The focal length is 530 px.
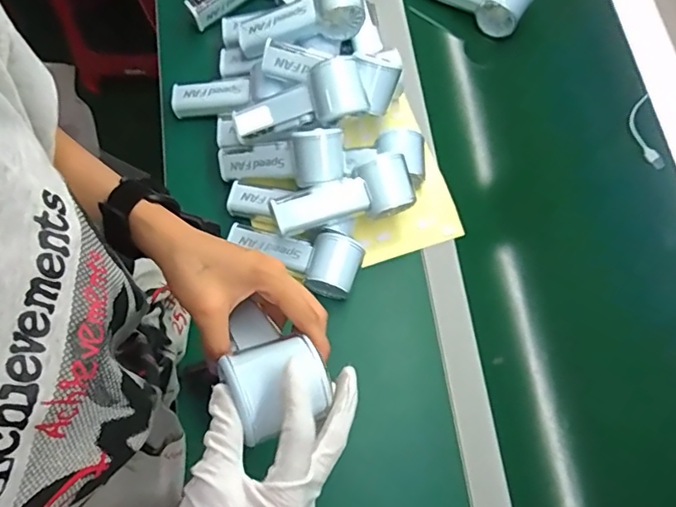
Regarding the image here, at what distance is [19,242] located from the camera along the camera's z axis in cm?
23.4

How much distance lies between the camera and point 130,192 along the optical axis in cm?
35.2

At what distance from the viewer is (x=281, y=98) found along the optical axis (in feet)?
1.960

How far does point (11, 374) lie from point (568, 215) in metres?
0.837

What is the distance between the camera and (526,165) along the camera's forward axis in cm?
93.2

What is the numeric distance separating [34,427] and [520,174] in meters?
0.876

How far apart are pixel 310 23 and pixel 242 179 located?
20.2 cm

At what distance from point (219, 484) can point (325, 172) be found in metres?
0.383

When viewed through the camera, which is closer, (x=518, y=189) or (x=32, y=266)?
(x=32, y=266)

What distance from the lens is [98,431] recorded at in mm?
267

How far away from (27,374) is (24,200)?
0.081 m

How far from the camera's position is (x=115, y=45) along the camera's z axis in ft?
4.581

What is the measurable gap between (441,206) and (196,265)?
389 millimetres

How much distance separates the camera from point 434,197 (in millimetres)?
648

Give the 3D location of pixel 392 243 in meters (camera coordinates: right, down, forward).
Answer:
(0.065, -0.010, 0.645)

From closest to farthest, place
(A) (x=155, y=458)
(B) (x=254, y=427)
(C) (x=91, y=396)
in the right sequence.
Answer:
(C) (x=91, y=396) < (B) (x=254, y=427) < (A) (x=155, y=458)

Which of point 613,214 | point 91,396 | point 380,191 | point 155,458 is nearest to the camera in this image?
point 91,396

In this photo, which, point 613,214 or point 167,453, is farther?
point 613,214

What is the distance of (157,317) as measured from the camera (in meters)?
0.476

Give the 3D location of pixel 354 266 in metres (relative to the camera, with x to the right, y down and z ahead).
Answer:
(0.017, 0.016, 0.593)

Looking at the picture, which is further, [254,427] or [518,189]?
[518,189]

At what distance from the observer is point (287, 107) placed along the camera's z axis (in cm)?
59.8

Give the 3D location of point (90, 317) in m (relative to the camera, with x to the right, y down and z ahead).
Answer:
(-0.126, 0.032, 0.257)
